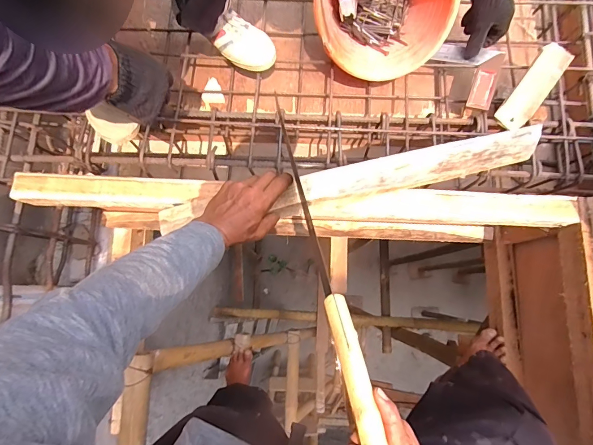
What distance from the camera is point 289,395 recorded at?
1.713 meters

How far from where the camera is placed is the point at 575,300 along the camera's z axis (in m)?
0.600

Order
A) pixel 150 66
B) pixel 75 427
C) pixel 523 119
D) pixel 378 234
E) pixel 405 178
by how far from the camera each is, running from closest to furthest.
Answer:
1. pixel 75 427
2. pixel 150 66
3. pixel 405 178
4. pixel 523 119
5. pixel 378 234

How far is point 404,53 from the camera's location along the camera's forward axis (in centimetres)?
68.4

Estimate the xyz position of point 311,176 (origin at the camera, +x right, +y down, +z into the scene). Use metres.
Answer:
(0.024, -0.072, 0.535)

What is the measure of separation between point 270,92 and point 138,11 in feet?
1.221

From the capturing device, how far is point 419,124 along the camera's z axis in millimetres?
726

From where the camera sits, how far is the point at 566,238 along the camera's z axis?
2.043ft

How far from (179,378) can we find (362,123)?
4.246 feet

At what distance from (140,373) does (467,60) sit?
94.4cm

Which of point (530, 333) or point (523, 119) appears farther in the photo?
point (530, 333)

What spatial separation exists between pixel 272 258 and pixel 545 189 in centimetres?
221.4

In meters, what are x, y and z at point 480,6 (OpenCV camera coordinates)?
(0.327, -0.383, 0.614)

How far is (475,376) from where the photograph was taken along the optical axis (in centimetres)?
66.6

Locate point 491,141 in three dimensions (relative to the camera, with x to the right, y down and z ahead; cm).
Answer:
(31.3, -12.9, 55.3)

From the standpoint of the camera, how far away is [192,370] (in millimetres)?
1644

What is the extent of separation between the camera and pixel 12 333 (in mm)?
227

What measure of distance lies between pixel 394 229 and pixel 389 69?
14.95 inches

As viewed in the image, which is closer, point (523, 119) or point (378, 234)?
point (523, 119)

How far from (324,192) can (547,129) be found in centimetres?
54.6

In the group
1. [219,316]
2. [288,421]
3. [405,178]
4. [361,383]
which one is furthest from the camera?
[219,316]

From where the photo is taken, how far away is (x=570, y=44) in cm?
73.8

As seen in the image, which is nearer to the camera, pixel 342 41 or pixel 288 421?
pixel 342 41
